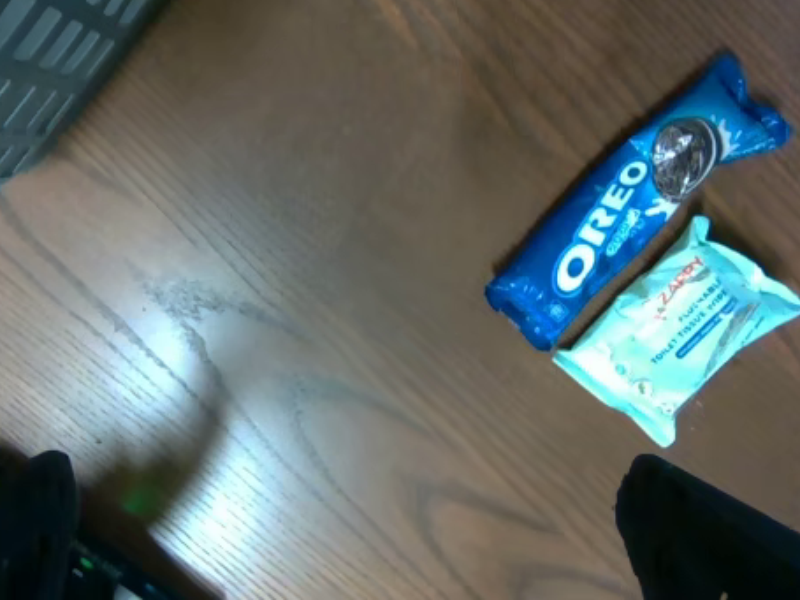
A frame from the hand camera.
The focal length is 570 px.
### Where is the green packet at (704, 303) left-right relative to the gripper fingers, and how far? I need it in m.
right by 0.206

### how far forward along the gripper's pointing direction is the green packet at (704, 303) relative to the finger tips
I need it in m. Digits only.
0.215

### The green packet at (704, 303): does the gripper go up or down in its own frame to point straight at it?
down

